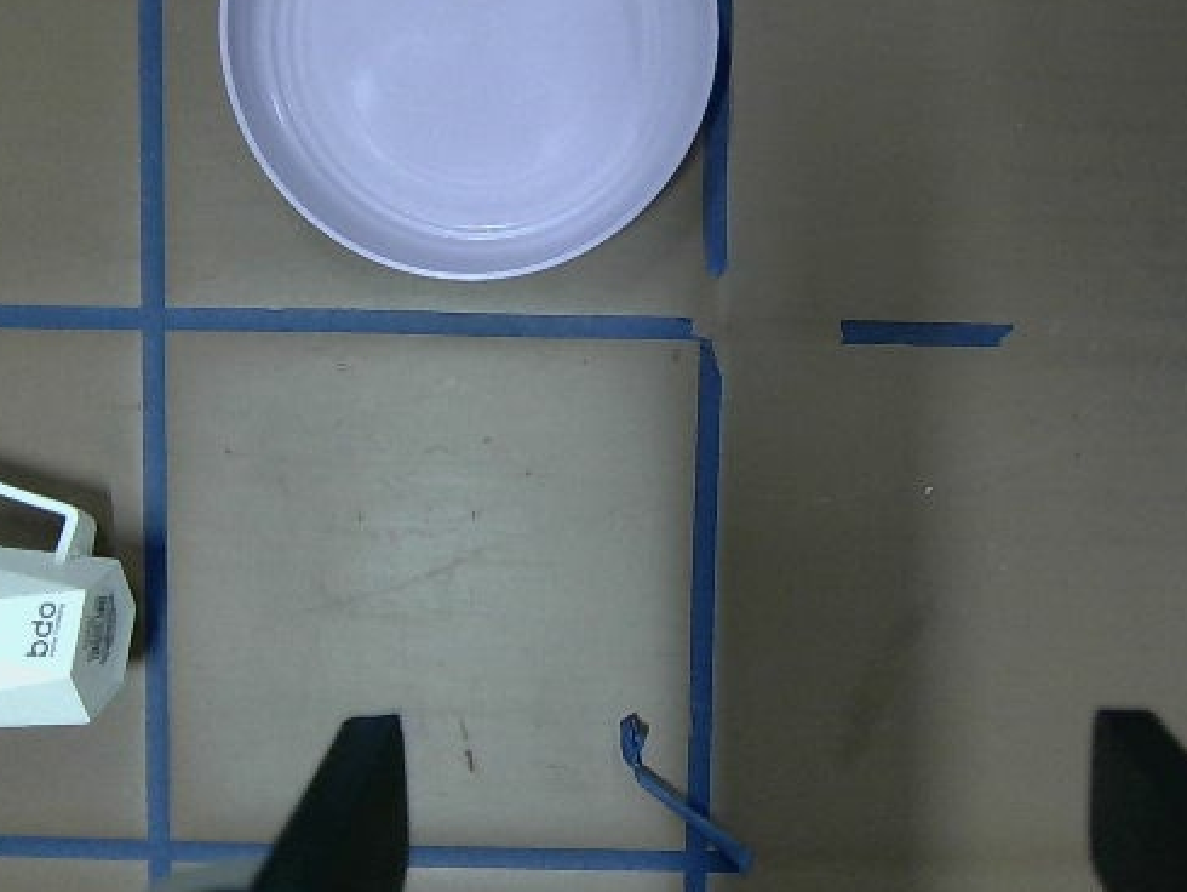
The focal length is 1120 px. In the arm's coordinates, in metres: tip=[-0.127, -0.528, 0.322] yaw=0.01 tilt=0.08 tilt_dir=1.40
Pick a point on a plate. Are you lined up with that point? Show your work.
Plate: at (471, 27)
Spot straight below the gripper: (692, 429)
Error right in the image ~ -0.089 m
Error up in the image ~ 0.173 m
Image right, in the arm's axes = (cos(yaw), sin(yaw)) = (cos(0.01), sin(0.01)) = (1.000, 0.010)
Image up, in the arm's axes = (-sin(yaw), cos(yaw)) = (-0.010, 1.000)
Move = error right * image right + error up * image up = -0.089 * (1.000, 0.010) + 0.173 * (-0.010, 1.000) = (-0.091, 0.172) m
New position = tip + move = (-0.127, -0.528) + (-0.091, 0.172) = (-0.218, -0.356) m
Distance to move = sqrt((-0.091)**2 + 0.172**2) = 0.195 m
Lined up (within 0.02 m)? 0.195 >= 0.02, so no
